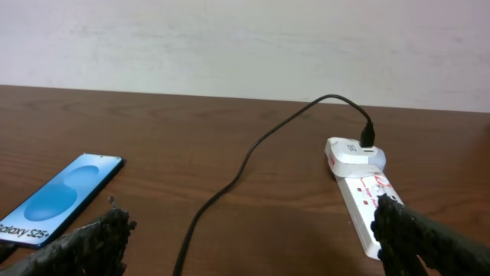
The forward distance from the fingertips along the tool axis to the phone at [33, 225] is 13 centimetres.
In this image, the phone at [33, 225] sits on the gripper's left.
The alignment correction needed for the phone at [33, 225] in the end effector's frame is 23 centimetres left and 13 centimetres down.
